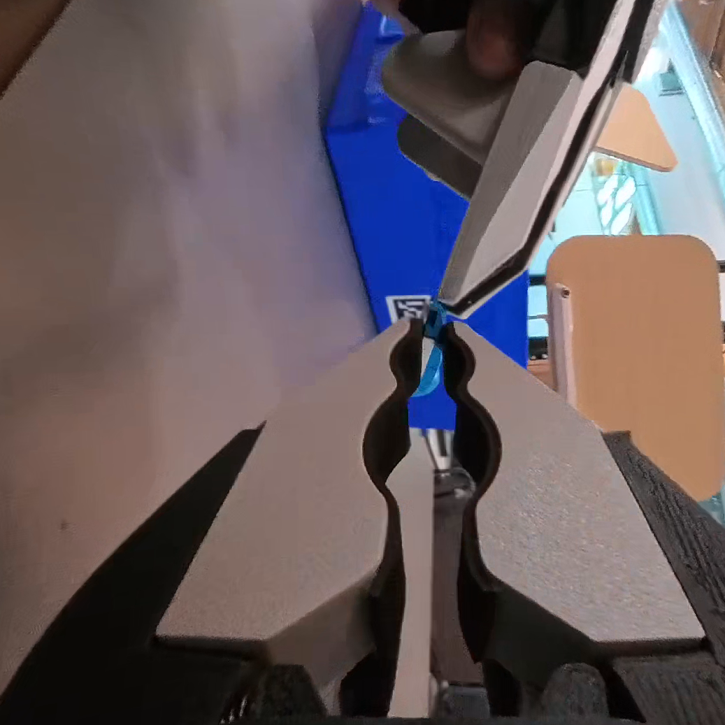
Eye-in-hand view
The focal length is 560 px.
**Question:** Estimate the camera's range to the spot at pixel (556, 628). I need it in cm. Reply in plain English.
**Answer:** In this image, the depth of the spot at pixel (556, 628) is roughly 6.2 cm.

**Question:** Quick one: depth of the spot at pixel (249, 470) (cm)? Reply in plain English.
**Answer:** The spot at pixel (249, 470) lies at roughly 9.1 cm from the camera.

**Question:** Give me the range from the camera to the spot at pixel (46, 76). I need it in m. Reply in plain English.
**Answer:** The spot at pixel (46, 76) lies at roughly 0.119 m from the camera.

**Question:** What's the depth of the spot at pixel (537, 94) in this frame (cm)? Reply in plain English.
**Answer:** The estimated depth of the spot at pixel (537, 94) from the camera is 13.6 cm.

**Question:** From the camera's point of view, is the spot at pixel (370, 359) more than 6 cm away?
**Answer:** yes

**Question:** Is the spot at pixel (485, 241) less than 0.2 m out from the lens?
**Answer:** yes

